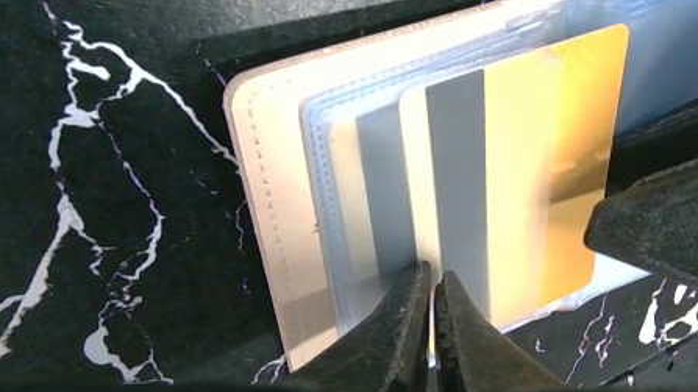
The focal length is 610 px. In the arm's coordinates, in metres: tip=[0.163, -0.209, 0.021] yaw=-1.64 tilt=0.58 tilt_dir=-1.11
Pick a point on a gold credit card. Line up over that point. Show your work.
Gold credit card: pixel (550, 167)
Spot straight below the gripper: (412, 259)
Gap right in the picture ≈ 0.032 m
Gap up in the picture ≈ 0.023 m
Picture right, in the arm's axes = (cos(yaw), sin(yaw)) = (cos(-1.64), sin(-1.64)) = (-0.069, -0.998)
Picture up, in the arm's axes = (-sin(yaw), cos(yaw)) = (0.998, -0.069)
Move = gap right · picture right + gap up · picture up = 0.032 · (-0.069, -0.998) + 0.023 · (0.998, -0.069) = (0.021, -0.034) m
Goal = tip + move = (0.163, -0.209) + (0.021, -0.034) = (0.184, -0.243) m
Distance to move = √(0.021² + (-0.034)²) = 0.040 m
Already lined up (within 0.02 m)? 0.040 ≥ 0.02, so no
